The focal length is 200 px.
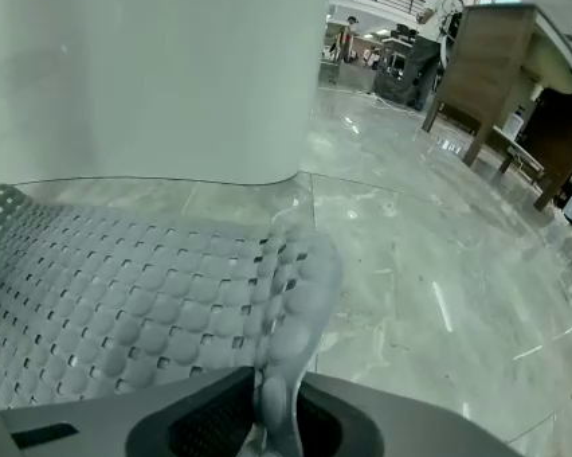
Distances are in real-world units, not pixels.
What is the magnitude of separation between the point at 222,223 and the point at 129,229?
0.118m

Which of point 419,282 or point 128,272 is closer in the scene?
point 128,272

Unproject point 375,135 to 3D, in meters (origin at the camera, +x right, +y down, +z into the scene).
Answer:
(0.304, -0.322, 0.663)

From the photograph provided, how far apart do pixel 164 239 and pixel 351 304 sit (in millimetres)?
208

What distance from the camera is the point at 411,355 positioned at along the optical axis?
0.148m

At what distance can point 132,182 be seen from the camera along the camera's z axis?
0.286 m

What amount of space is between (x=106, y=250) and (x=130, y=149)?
174 millimetres

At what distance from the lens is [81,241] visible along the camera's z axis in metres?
0.181

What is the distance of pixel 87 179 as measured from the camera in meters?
0.288

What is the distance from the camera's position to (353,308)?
177 mm

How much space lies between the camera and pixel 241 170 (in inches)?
11.39

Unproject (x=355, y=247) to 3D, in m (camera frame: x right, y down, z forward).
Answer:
(0.083, 0.022, 0.238)

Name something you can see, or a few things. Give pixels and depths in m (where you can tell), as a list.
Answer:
- white bathtub wall [132, 49]
- mat [91, 304]: 0.130 m

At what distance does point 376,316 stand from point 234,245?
160 millimetres

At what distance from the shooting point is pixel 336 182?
35.2cm

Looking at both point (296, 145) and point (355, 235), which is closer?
point (355, 235)

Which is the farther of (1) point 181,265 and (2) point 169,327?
(1) point 181,265

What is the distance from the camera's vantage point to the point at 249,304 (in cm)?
16.1
